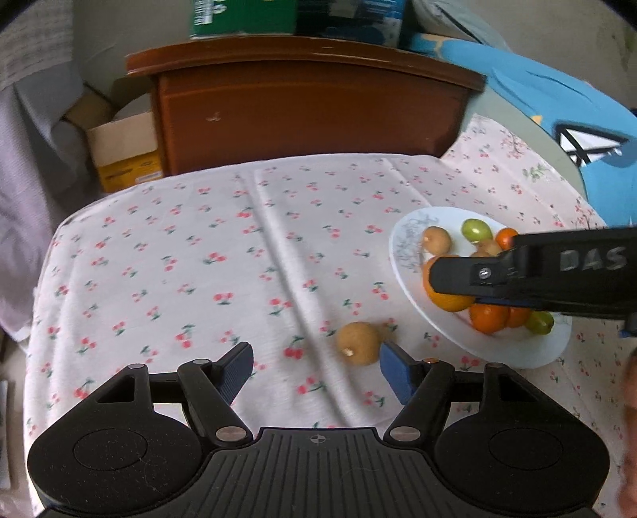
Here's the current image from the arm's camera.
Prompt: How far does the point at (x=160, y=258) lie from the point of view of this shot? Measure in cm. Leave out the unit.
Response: 23.7

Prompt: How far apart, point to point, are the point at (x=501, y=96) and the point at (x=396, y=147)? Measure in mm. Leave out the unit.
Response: 197

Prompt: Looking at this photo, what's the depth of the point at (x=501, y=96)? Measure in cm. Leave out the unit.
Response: 32.9

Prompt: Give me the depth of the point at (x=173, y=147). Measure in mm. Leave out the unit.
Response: 307

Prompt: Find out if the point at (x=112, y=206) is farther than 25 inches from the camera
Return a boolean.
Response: false

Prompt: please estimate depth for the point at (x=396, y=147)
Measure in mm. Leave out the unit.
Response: 414

